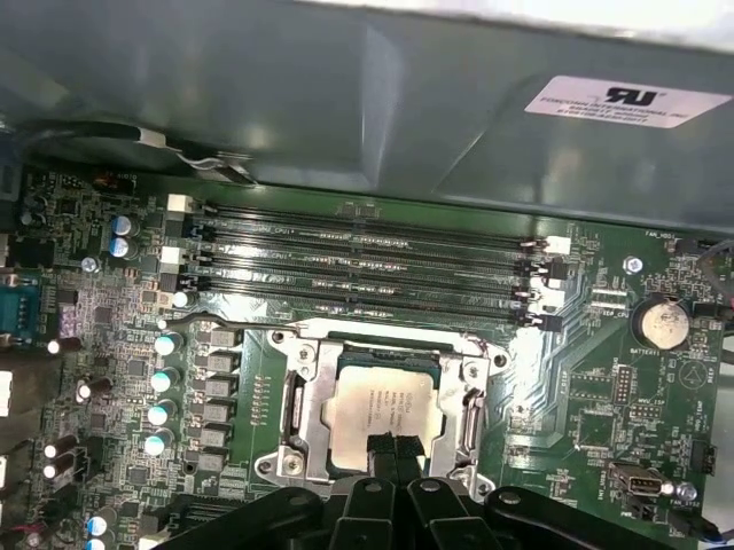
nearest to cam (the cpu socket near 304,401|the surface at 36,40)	the surface at 36,40
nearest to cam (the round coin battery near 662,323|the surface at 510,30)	the surface at 510,30
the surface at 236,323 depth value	19.4 cm
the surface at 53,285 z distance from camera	19.3 cm
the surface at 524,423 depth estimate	19.6 cm
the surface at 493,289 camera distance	19.3 cm
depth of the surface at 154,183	19.4 cm
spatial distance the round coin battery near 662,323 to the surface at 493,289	7.3 cm
